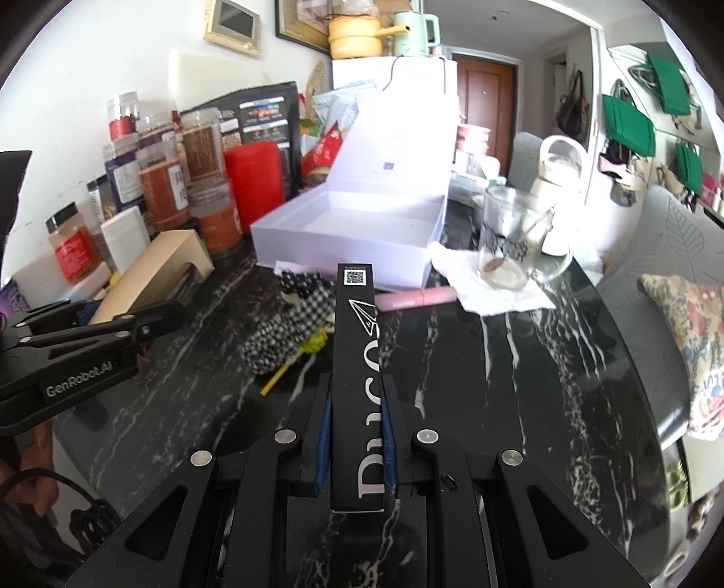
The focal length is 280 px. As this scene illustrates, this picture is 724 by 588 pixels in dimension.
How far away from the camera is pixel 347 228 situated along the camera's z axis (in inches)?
17.12

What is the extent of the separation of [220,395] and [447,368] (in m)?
0.19

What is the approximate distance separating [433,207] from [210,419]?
1.435 feet

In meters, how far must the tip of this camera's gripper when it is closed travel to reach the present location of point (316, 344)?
0.11

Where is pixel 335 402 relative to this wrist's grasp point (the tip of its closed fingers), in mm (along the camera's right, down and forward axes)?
(-9, -2, -30)

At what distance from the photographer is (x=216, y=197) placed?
1.103ft

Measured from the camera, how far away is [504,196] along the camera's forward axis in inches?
11.17

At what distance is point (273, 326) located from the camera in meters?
0.21

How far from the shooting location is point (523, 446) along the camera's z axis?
0.16 meters

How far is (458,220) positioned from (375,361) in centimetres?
45.3

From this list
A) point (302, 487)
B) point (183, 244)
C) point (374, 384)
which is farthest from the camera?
point (183, 244)

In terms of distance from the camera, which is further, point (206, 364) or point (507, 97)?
point (507, 97)

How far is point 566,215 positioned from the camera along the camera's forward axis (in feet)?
1.05

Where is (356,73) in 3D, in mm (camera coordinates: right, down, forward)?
(3, -960, 837)

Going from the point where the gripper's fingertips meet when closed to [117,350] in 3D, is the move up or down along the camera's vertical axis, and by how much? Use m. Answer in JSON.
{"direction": "up", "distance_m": 0.020}

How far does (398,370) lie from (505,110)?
4.13 meters

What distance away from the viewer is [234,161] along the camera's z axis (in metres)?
0.36

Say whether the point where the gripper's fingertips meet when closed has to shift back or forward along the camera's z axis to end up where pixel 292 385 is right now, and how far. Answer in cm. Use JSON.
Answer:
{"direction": "forward", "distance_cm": 8.7}

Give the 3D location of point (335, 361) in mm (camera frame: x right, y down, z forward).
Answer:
(-8, 21, 111)

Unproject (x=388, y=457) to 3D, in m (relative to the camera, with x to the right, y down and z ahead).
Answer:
(0.010, 0.045, 0.076)

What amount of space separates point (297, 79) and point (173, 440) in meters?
1.12

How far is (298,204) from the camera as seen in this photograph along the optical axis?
0.42 m

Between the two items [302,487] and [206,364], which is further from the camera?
[206,364]

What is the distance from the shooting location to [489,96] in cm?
260.2

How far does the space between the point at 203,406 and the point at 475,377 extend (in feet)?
0.75

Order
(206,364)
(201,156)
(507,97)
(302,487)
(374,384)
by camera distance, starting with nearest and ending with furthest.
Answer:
(302,487) → (374,384) → (206,364) → (201,156) → (507,97)

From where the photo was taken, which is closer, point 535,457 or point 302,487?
point 302,487
